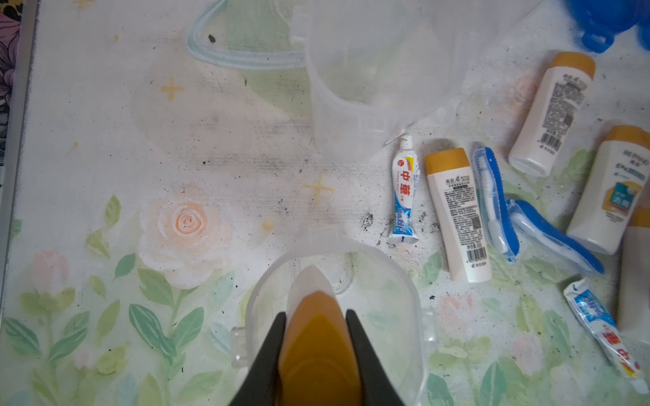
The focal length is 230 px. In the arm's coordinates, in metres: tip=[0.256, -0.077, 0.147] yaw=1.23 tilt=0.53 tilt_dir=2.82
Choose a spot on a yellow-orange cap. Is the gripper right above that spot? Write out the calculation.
Yellow-orange cap: pixel (448, 159)
Spot straight below the gripper: (318, 325)
Error right in the image: about 0.123 m
Error up in the image: about 0.091 m
Image right, in the arm's axes = (cos(yaw), sin(yaw)) = (cos(1.23), sin(1.23)) = (0.334, 0.942)
Image up, in the arm's axes = (-sin(yaw), cos(yaw)) = (-0.942, 0.334)
Move = error right * image right + error up * image up = 0.123 * (0.334, 0.942) + 0.091 * (-0.942, 0.334) = (-0.045, 0.146) m
New position = tip + move = (0.256, -0.077) + (-0.045, 0.146) = (0.211, 0.069) m
Distance to move = sqrt((-0.045)^2 + 0.146^2) = 0.153 m
Lined up (within 0.02 m)? 0.153 >= 0.02, so no
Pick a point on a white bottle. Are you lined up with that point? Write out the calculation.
White bottle: pixel (567, 78)
Spot straight below the gripper: (318, 325)
Error right in the image: about 0.241 m
Error up in the image: about 0.166 m
Image right, in the arm's axes = (cos(yaw), sin(yaw)) = (cos(1.23), sin(1.23)) = (0.334, 0.942)
Image up, in the arm's axes = (-sin(yaw), cos(yaw)) = (-0.942, 0.334)
Move = error right * image right + error up * image up = 0.241 * (0.334, 0.942) + 0.166 * (-0.942, 0.334) = (-0.076, 0.282) m
New position = tip + move = (0.256, -0.077) + (-0.076, 0.282) = (0.180, 0.205) m
Distance to move = sqrt((-0.076)^2 + 0.282^2) = 0.292 m
Lined up (within 0.02 m)? 0.292 >= 0.02, so no
